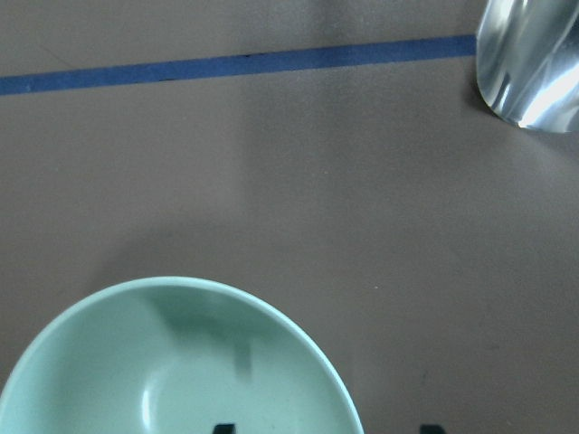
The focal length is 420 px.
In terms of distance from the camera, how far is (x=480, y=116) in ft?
0.64

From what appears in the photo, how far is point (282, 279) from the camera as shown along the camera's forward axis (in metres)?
0.20

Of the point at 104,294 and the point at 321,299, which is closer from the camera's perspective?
the point at 104,294

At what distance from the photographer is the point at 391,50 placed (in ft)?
0.66

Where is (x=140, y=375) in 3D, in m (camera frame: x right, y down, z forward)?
(-0.068, 0.073, 0.191)

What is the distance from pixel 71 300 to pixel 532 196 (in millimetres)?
227

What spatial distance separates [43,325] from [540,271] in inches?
9.47

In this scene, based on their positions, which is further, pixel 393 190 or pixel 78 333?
pixel 393 190

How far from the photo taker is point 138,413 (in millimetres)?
193

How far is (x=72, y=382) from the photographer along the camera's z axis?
0.17m

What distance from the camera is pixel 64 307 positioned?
21.2cm

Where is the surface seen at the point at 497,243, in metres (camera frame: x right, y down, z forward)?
(0.094, 0.013, 0.190)

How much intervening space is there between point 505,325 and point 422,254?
0.155ft

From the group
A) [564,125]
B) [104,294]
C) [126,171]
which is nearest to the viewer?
[104,294]

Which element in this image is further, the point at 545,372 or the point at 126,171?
the point at 126,171

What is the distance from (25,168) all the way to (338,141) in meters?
0.16

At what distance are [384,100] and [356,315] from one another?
0.336 ft

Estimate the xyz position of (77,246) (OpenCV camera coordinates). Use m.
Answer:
(-0.109, 0.016, 0.213)

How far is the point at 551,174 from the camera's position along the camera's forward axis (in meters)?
0.19

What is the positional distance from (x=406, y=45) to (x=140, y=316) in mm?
173

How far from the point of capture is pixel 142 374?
0.627ft

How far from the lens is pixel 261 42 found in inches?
8.22

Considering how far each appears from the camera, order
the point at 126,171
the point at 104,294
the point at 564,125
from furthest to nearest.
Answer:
the point at 126,171
the point at 564,125
the point at 104,294
